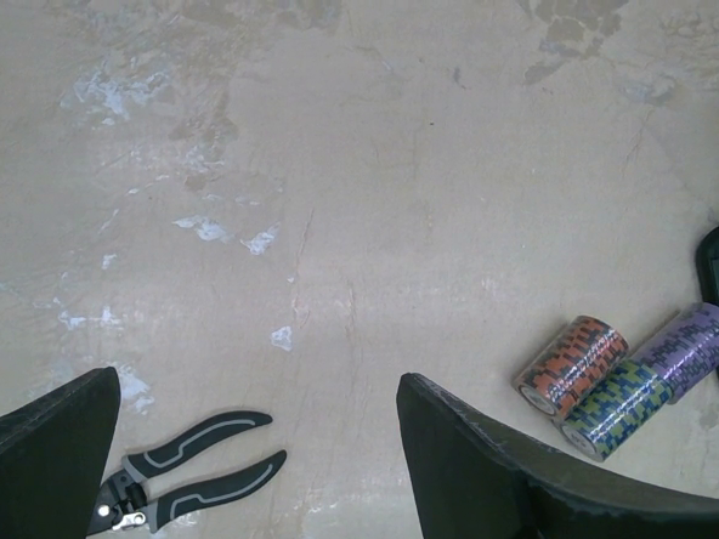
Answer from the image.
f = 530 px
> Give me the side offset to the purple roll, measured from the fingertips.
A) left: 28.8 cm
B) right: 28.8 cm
B
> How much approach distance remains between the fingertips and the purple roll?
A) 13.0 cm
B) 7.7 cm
A
